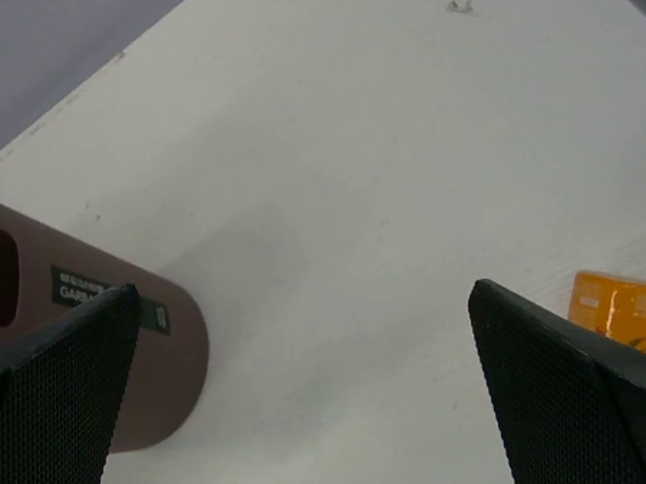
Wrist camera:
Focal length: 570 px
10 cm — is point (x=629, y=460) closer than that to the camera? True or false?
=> True
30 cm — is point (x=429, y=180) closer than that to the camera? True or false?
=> False
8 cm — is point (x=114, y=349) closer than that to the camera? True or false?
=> False
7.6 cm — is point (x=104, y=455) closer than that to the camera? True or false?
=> False
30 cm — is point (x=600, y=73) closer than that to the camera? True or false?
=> False
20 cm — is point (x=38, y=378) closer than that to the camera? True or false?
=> True
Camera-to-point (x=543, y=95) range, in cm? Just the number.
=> 43.6
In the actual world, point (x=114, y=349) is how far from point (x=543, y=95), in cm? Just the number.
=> 40.2
